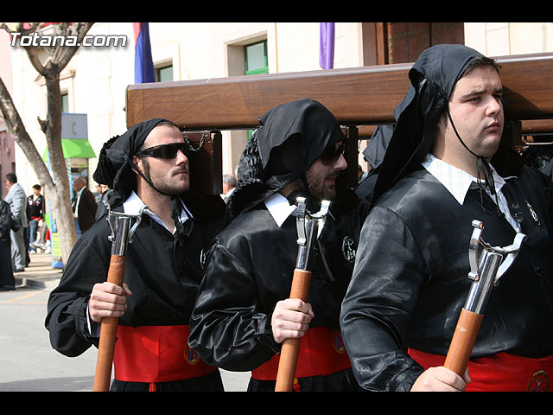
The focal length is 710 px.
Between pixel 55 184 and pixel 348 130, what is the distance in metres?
10.2

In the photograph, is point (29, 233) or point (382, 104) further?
point (29, 233)

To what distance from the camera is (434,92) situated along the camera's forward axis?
6.86 ft

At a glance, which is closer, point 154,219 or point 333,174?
point 333,174

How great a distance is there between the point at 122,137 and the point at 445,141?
1.66m

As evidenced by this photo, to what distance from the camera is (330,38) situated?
1016 cm

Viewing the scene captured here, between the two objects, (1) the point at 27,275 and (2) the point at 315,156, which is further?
(1) the point at 27,275

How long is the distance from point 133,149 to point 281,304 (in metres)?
1.25

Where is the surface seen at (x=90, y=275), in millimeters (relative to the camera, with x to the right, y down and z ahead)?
(-807, 294, 3076)

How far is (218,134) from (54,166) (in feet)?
31.4

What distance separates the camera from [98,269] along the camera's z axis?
307 centimetres

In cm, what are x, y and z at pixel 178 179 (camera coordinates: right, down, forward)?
(-43, -12, 313)

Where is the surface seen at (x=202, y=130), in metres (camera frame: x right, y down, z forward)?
(-0.32, -0.33, 3.10)

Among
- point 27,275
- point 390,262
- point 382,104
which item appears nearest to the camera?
point 390,262

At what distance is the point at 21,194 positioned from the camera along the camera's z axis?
1280cm

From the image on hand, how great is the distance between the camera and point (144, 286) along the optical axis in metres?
3.02

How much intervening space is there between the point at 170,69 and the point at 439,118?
14.7m

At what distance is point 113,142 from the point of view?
339 cm

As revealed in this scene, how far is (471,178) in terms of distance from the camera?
2096 millimetres

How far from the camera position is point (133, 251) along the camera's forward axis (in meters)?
3.07

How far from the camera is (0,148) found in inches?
1085

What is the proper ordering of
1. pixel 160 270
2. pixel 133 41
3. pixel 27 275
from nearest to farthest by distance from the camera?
pixel 160 270 → pixel 27 275 → pixel 133 41

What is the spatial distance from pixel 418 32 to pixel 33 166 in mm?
6753
